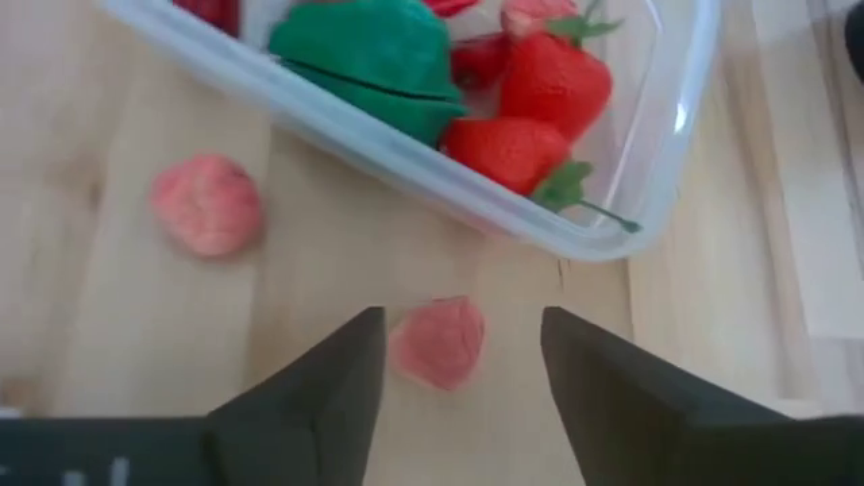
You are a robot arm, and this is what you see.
If an outpainting tool extended the scene outward past the red strawberry at (481, 53), away from the tupperware, which border would grow, right or left?
Answer:
left
Which answer, right or left, is the mistaken side of the gripper where the tupperware sits in the camera view?
Answer:
left
